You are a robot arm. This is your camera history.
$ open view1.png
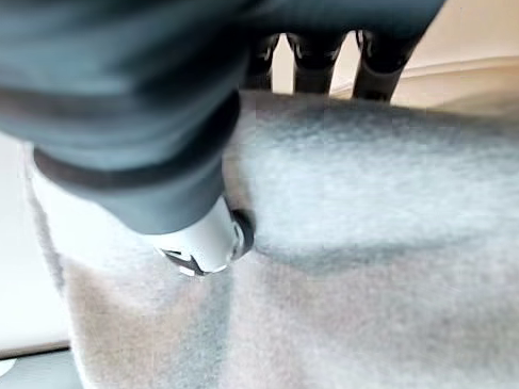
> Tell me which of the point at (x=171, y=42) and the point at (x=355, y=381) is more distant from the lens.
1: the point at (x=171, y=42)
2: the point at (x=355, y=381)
2
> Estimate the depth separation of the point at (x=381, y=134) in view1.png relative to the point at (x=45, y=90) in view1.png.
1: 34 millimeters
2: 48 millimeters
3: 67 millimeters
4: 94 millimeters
3
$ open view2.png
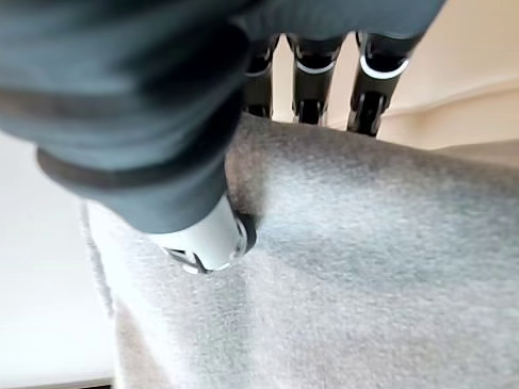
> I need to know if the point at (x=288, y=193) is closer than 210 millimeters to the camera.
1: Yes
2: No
1
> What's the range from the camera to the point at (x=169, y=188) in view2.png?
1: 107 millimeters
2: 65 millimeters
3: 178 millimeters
2
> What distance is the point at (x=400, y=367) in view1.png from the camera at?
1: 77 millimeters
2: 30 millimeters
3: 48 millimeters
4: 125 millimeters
4
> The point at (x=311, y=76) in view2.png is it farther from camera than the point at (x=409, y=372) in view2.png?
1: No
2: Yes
2
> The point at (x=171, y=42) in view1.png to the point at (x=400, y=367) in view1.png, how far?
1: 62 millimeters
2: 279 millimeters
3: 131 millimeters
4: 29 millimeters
3
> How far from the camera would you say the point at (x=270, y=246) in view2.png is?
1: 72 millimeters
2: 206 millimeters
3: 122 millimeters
3
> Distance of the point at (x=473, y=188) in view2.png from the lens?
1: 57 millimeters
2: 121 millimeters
2
